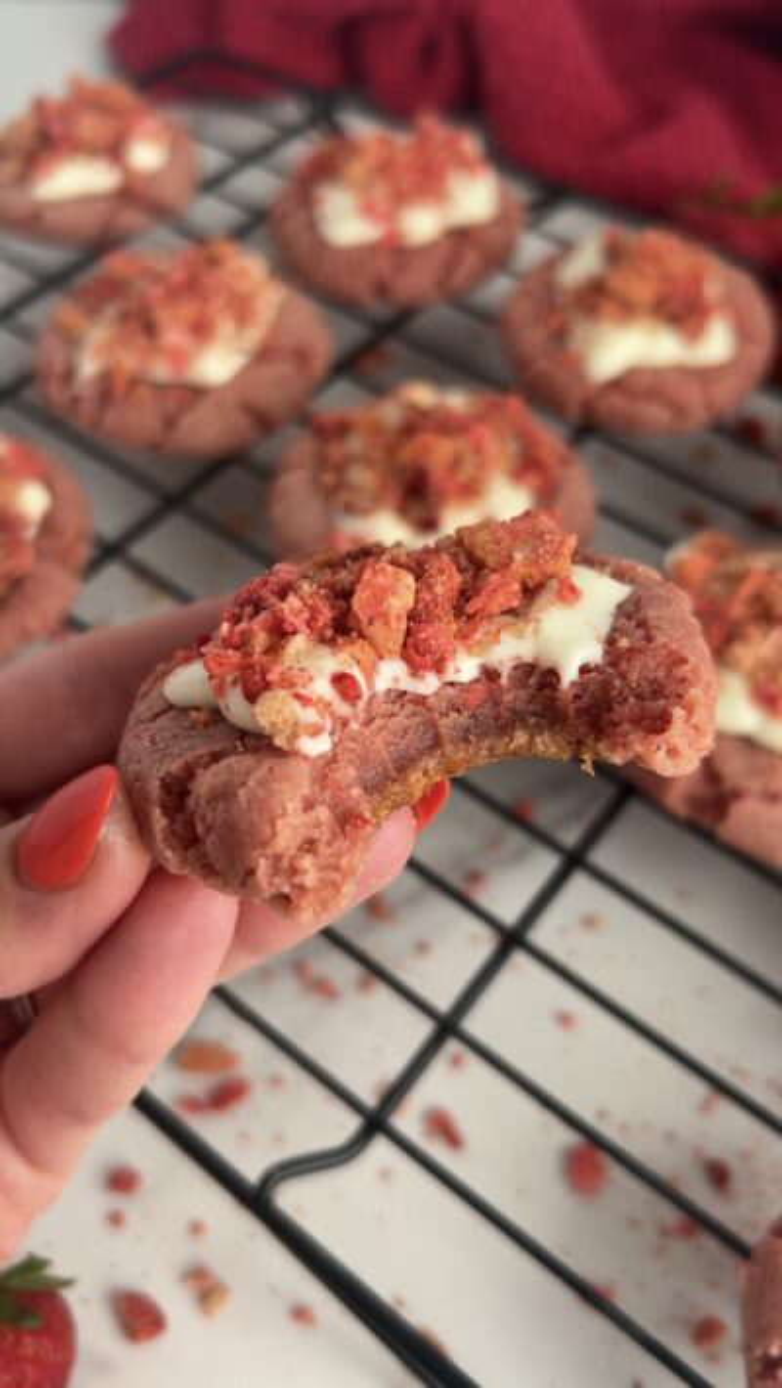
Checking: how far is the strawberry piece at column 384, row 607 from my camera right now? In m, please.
0.212 m or so.
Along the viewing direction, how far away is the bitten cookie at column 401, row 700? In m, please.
Estimated at 0.217 m.
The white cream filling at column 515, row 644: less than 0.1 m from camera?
no
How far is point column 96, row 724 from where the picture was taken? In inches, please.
Around 10.0 in.
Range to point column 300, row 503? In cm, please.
Somewhere near 32.1 cm.
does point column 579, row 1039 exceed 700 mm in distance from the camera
no
